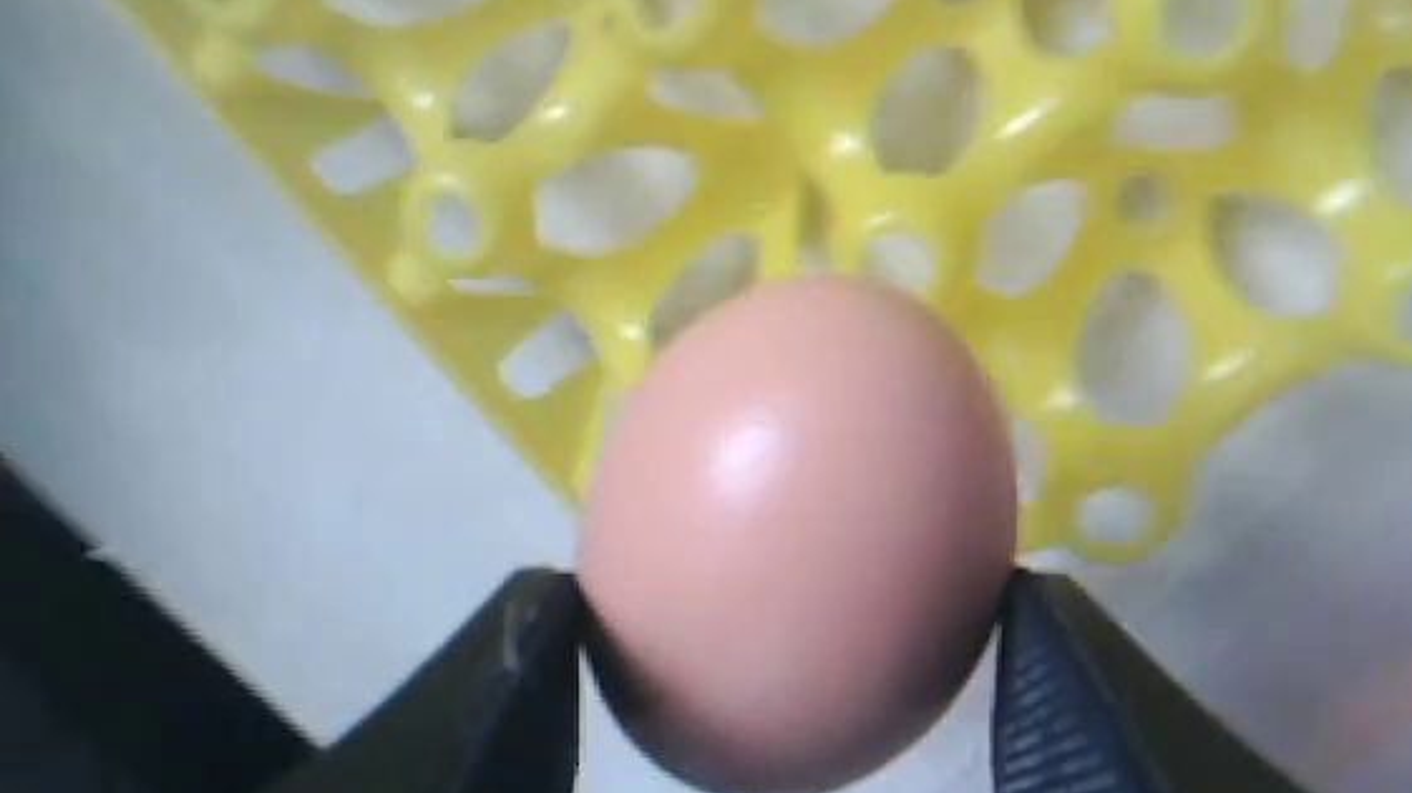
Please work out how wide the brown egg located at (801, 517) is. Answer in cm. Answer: 3.8 centimetres
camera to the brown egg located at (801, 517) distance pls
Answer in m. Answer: 0.102 metres
